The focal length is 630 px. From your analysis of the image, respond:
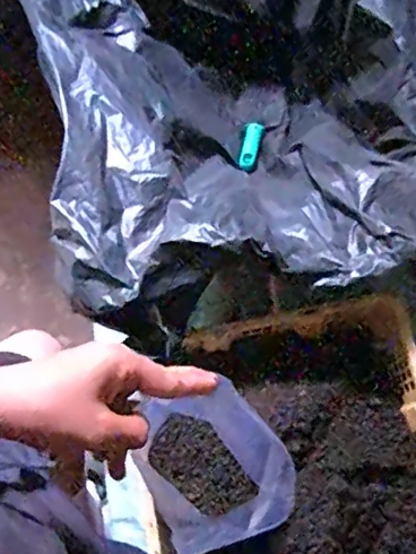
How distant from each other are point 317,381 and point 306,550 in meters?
0.196

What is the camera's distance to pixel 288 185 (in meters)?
0.880

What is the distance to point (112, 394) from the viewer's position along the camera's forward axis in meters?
0.428

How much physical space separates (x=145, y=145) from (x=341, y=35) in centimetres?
43.0

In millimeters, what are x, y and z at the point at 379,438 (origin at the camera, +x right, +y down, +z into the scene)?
(210, 198, 756)

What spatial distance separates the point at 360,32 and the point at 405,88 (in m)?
0.187

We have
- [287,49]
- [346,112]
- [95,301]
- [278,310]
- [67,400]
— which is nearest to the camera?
[67,400]

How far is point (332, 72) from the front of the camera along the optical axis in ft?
3.335

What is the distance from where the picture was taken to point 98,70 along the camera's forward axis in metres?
0.768

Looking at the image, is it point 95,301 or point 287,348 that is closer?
point 95,301

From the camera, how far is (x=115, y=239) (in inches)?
27.99

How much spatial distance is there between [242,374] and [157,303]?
5.85 inches

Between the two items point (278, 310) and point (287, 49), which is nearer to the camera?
point (278, 310)

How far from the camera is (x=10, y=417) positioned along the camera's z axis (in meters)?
0.394

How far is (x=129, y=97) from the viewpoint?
77.3 cm

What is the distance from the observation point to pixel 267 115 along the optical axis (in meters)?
1.025

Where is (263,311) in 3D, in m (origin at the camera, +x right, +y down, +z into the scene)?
(0.069, 0.043, 0.765)

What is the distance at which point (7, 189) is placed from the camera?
4.986 ft

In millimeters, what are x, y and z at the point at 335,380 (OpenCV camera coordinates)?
(160, 130, 781)

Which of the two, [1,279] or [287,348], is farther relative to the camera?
[1,279]

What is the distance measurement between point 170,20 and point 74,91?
0.816 feet

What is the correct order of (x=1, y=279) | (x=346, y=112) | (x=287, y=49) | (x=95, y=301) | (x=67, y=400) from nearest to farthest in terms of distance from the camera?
(x=67, y=400)
(x=95, y=301)
(x=346, y=112)
(x=287, y=49)
(x=1, y=279)

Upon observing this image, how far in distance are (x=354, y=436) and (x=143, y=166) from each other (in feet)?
1.340
